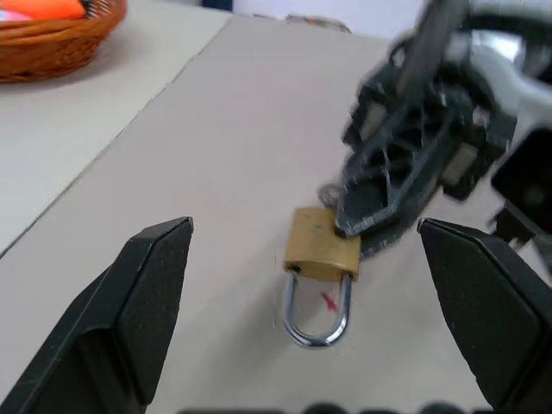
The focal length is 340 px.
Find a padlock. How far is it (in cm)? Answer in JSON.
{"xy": [319, 254], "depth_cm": 10.4}
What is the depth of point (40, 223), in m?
0.242
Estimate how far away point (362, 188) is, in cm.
11.0
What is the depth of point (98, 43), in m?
0.396
